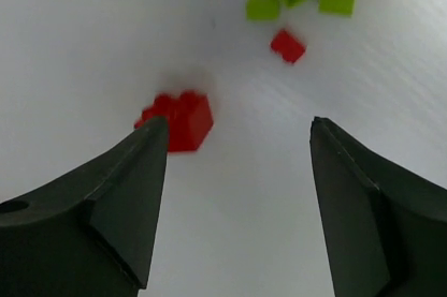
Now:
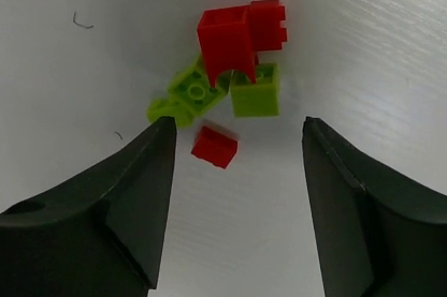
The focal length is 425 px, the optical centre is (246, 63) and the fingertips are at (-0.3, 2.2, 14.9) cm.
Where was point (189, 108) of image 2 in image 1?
[282, 2]
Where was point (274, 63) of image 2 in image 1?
out of view
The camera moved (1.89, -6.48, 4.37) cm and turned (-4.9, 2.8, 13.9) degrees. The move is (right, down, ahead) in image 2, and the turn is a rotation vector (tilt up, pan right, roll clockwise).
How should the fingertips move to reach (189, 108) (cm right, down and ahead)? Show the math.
In image 1: (282, 2)
Lens distortion: small
Corrected for the turn = (282, 2) rotated by (4.9, -2.8, -13.9) degrees = (241, -40)
Shift in y = -40 - 108 = -148 px
Pixels from centre = -40 - 63 = -103 px
Depth = (focal length * move down - pixels from centre * move ahead) / shift = (425 * (-6.48) - (-103) * 4.37) / (-148) = (-2754 - (-450.11)) / (-148) = -2303.89 / (-148) = 15.6 cm
Right of the camera = (x - centre x) * depth / focal length = (189 - 246) * 15.6 / 425 = -2.1 cm
Down from the camera = (y - centre y) * depth / focal length = (108 - 63) * 15.6 / 425 = 1.7 cm
Offset = (right, down, depth) - fingertips = (-2.1, 1.7, 15.6) - (-0.3, 2.2, 14.9) = (-1.8, -0.5, 0.7) cm
Would the fingertips close on that exact spot? maybe
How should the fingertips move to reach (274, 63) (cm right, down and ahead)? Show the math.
In image 1: out of view, so can't triangulate
Estimated depth ~ 15.3 cm
Right of the camera = (x - centre x) * depth / focal length = (274 - 246) * 15.3 / 425 = 1.0 cm
Down from the camera = (y - centre y) * depth / focal length = (63 - 63) * 15.3 / 425 = 0.0 cm
Offset = (right, down, depth) - fingertips = (1.0, 0.0, 15.3) - (-0.3, 2.2, 14.9) = (1.3, -2.2, 0.4) cm
Would the fingertips close on that exact spot? no
